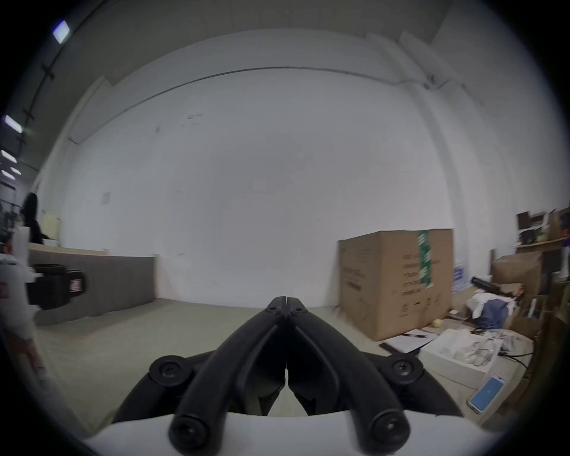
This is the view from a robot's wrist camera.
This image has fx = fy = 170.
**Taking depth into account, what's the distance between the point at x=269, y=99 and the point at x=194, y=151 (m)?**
0.97

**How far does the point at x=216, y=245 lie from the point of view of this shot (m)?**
1.25

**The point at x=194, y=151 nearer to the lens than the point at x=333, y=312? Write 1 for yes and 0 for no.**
0

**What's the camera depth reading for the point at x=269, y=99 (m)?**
1.47

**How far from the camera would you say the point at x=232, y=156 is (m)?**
1.37

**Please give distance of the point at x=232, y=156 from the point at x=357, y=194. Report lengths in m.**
1.13

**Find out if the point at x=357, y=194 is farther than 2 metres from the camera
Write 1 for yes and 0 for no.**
0

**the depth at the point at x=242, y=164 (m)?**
1.36

